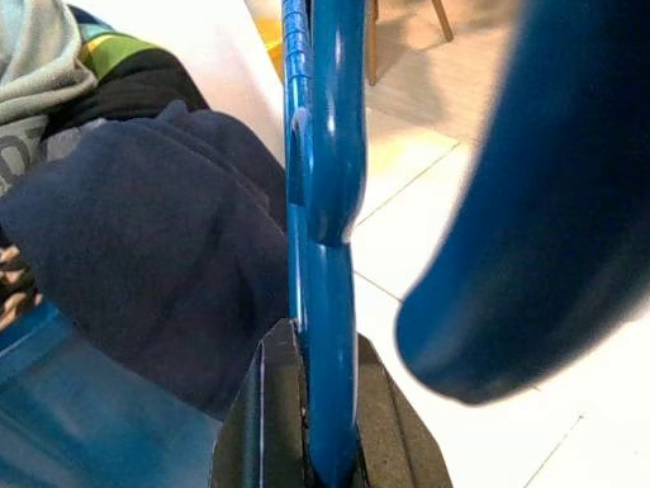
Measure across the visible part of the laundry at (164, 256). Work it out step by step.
True span ≈ 12.3 cm
Endpoints: (83, 334), (269, 155)
Span in the image = √((269 - 83)² + (334 - 155)²) = 258 px
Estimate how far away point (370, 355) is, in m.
0.087
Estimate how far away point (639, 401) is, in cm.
70.6
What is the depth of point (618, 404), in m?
0.708
